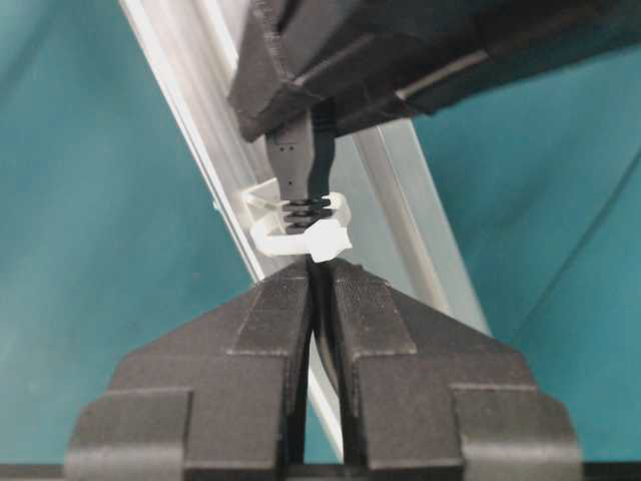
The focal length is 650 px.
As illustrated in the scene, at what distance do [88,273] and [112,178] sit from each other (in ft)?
0.097

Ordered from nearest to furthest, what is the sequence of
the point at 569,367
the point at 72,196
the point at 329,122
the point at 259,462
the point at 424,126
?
the point at 259,462 → the point at 329,122 → the point at 72,196 → the point at 424,126 → the point at 569,367

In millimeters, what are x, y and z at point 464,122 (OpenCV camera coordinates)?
(51, -44, 226)

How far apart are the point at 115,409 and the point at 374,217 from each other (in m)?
0.124

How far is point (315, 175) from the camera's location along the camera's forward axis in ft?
0.504

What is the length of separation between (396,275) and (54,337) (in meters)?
0.105

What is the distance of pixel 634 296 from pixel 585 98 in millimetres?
84

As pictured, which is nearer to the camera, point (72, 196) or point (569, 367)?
point (72, 196)

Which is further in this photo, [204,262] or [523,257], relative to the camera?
[523,257]

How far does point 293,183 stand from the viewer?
156 mm

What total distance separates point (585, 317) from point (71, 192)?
0.196m

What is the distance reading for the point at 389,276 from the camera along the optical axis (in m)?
0.192

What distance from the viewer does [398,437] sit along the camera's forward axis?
0.073 meters

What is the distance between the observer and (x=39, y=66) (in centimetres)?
18.3

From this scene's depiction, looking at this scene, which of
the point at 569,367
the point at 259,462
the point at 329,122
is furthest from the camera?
the point at 569,367

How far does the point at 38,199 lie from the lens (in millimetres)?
190

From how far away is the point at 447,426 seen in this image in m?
0.074

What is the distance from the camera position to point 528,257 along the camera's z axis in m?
0.245

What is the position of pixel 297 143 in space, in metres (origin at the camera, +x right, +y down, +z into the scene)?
(-0.004, -0.025, 0.153)

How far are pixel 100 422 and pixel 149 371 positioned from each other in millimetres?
10

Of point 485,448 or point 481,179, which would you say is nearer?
point 485,448

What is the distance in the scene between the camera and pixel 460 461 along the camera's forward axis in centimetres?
7.0

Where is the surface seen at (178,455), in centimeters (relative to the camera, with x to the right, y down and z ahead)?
(-1.5, 2.2, 7.0)
